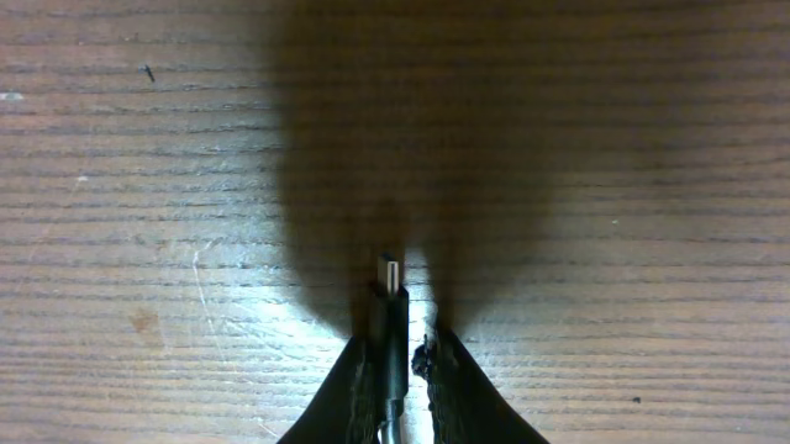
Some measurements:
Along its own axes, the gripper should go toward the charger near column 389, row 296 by 0.0 centimetres to the left and 2.0 centimetres up.
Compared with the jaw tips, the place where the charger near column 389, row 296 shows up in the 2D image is higher.
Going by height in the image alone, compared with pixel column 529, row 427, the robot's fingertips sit higher.
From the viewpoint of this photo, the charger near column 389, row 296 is 8.7 centimetres away.
